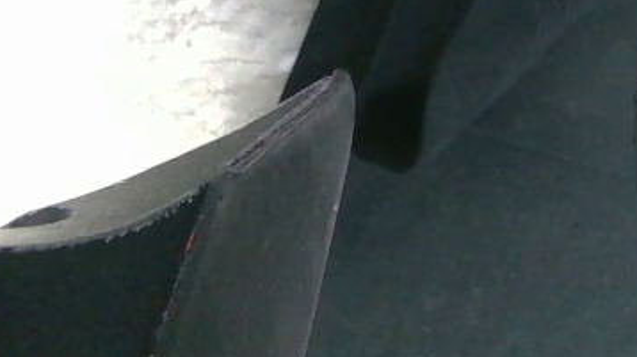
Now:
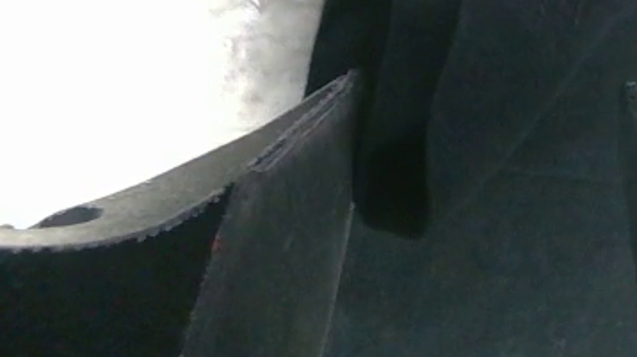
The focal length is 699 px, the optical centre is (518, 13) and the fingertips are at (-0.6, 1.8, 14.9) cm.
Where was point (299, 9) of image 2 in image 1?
out of view
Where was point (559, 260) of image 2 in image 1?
[489, 216]
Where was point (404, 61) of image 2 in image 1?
[406, 20]
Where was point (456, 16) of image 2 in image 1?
out of view
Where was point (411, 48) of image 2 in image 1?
[415, 11]
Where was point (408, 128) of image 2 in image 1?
[411, 78]
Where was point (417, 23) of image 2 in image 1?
out of view
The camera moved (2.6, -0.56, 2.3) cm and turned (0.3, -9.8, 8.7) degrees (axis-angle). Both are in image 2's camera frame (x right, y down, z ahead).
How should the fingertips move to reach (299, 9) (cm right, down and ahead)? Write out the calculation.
Match in image 1: out of view, so can't triangulate
Depth ≈ 15.0 cm
Right of the camera = (x − centre x) × depth / focal length = (299 − 518) × 15.0 / 699 = -4.7 cm
Down from the camera = (y − centre y) × depth / focal length = (9 − 13) × 15.0 / 699 = -0.1 cm
From the fingertips = (right, down, depth) − fingertips = (-4.7, -0.1, 15.0) − (-0.6, 1.8, 14.9) = (-4.1, -1.9, 0.1) cm
If I closed now, would that point be between the fingertips? maybe
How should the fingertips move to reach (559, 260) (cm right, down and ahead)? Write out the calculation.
Match in image 1: (489, 216)
Lens distortion: small
Corrected for the turn = (489, 216) rotated by (-0.3, 9.8, -8.7) degrees = (641, 215)
Disparity in x = 641 − 559 = 82 px
Pixels from centre = 641 − 518 = 123 px
Depth = (focal length × move right − pixels from centre × move ahead) / disparity = (699 × 2.6 − 123 × 2.3) / 82 = (1817.4 − 282.9) / 82 = 1534.5 / 82 = 18.7 cm
Right of the camera = (x − centre x) × depth / focal length = (559 − 518) × 18.7 / 699 = 1.1 cm
Down from the camera = (y − centre y) × depth / focal length = (260 − 13) × 18.7 / 699 = 6.6 cm
From the fingertips = (right, down, depth) − fingertips = (1.1, 6.6, 18.7) − (-0.6, 1.8, 14.9) = (1.7, 4.8, 3.8) cm
If I closed now, would that point be between the fingertips? no
